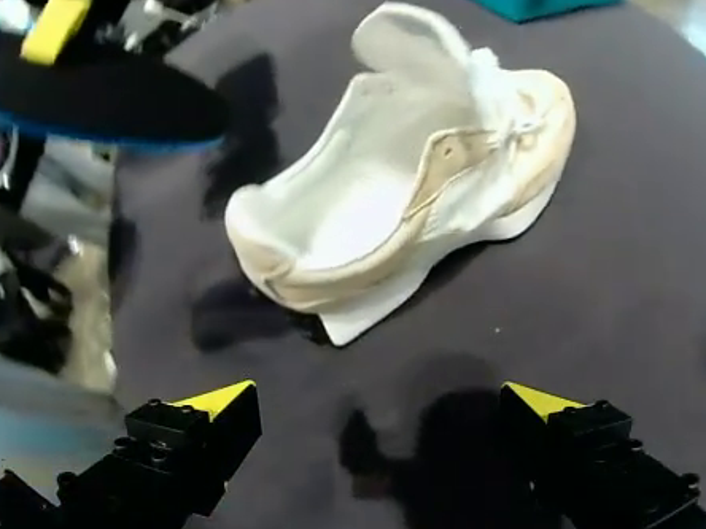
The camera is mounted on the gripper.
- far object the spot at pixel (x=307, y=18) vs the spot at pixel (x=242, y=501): The spot at pixel (x=307, y=18).
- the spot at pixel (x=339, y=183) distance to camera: 0.216 meters.
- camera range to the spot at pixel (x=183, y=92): 0.134 meters.
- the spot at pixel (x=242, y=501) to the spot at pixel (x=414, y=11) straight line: 0.337 meters.
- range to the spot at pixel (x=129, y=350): 0.302 meters.
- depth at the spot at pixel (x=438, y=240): 0.188 meters.
